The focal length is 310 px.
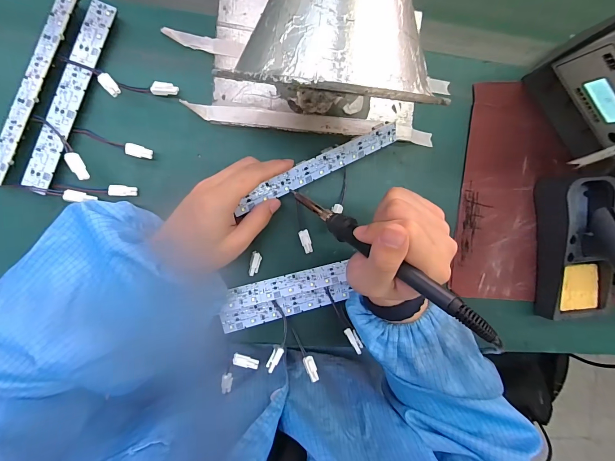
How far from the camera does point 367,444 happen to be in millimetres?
341

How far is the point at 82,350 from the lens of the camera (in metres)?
0.26

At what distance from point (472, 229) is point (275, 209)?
239mm

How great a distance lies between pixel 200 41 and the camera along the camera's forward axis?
1.053ft

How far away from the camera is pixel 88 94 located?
0.998 feet

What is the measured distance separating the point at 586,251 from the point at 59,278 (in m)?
0.54

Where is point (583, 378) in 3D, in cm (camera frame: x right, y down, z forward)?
(106.0, 56.7, 119.8)

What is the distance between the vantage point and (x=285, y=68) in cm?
18.0

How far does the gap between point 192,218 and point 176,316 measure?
4.27 inches

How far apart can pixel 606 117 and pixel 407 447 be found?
0.41m

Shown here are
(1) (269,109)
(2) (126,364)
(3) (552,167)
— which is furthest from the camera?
(3) (552,167)

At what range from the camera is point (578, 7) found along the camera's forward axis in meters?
0.57

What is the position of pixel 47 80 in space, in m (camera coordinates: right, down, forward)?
(-0.245, -0.141, 0.294)

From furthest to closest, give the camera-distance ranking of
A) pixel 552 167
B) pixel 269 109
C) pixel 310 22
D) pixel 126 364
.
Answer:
pixel 552 167
pixel 269 109
pixel 126 364
pixel 310 22

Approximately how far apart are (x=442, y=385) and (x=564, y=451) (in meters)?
1.56

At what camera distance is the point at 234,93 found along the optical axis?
0.33 m

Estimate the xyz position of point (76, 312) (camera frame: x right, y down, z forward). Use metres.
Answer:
(-0.195, 0.069, 0.263)

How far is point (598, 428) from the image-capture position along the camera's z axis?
124.8 cm

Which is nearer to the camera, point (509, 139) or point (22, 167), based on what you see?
point (22, 167)

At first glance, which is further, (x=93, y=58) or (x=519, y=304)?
(x=519, y=304)

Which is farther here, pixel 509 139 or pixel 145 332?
pixel 509 139

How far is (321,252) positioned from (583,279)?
321 mm

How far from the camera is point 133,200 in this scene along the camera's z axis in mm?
321
